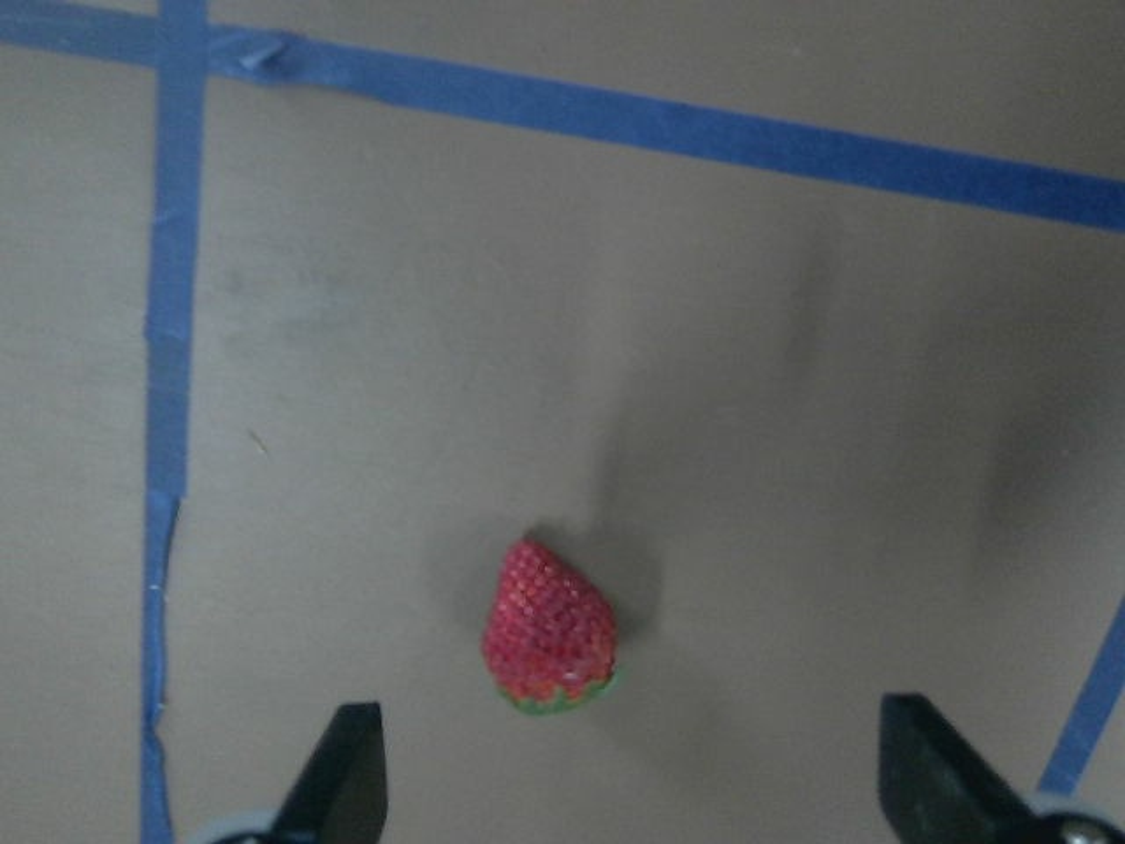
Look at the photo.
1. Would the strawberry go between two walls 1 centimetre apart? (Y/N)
N.
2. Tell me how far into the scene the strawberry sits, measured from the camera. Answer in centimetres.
17.8
